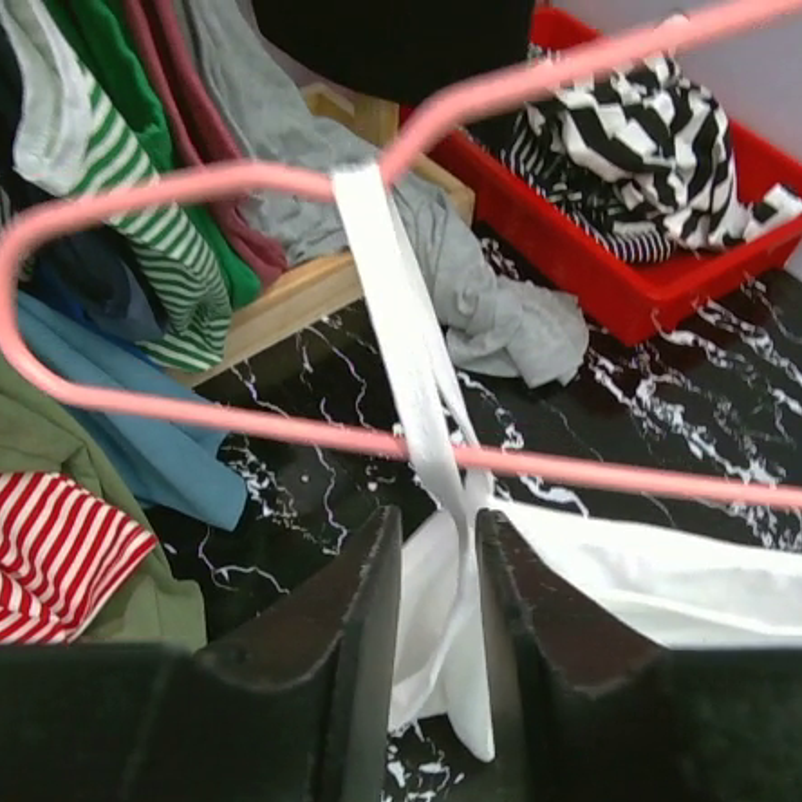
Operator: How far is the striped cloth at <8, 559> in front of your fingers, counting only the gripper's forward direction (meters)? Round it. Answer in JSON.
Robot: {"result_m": 0.10}
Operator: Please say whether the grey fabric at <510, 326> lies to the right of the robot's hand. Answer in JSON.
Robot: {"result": true}
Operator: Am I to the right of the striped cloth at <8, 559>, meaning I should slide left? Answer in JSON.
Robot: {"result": true}
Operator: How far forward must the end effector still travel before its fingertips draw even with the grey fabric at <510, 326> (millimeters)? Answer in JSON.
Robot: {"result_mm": 357}
